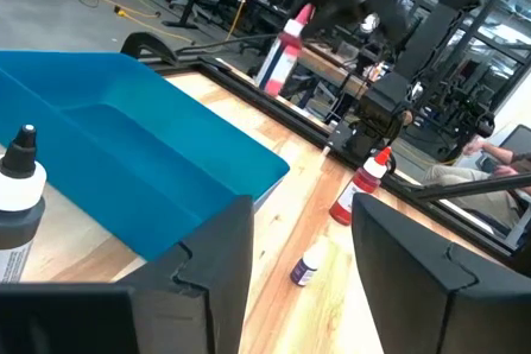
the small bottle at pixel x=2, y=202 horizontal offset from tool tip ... Left 0.134 meters
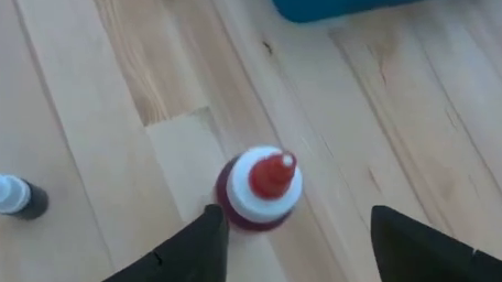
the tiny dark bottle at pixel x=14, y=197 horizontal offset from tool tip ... Left 0.129 meters
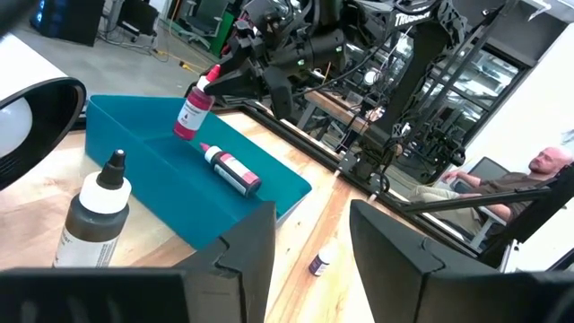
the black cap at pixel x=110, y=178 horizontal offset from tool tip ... Left 0.120 meters
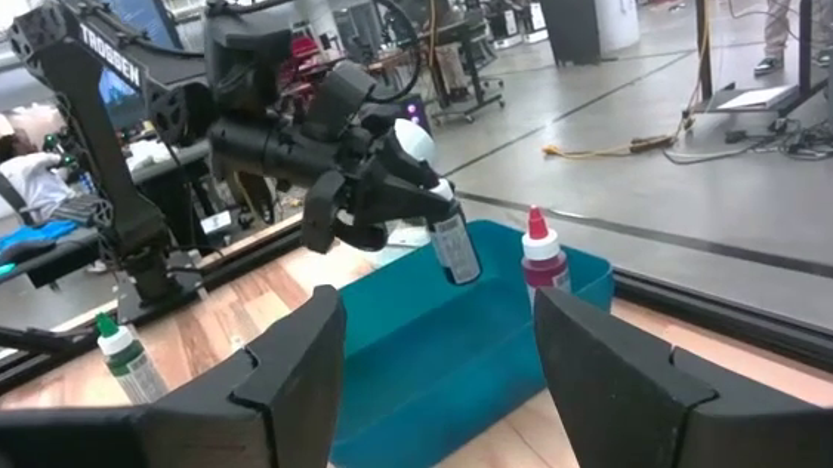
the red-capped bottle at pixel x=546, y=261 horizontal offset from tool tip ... Right 0.107 meters
